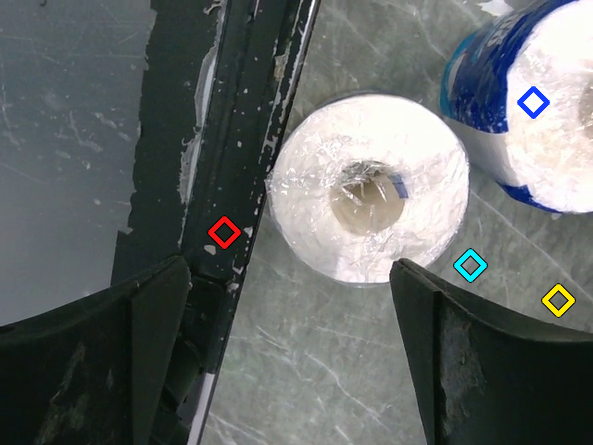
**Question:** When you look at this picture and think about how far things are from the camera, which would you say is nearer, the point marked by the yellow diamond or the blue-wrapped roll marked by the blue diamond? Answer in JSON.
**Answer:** {"estimate": "blue-wrapped roll marked by the blue diamond"}

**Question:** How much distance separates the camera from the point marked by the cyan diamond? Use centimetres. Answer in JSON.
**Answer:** {"estimate_cm": 30.7}

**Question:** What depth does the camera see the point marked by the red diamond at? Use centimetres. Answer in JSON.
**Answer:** {"estimate_cm": 32.5}

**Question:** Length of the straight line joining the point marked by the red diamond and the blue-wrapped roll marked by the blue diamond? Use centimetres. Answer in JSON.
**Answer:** {"estimate_cm": 24.7}

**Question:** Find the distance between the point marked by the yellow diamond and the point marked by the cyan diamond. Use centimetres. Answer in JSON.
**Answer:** {"estimate_cm": 8.3}

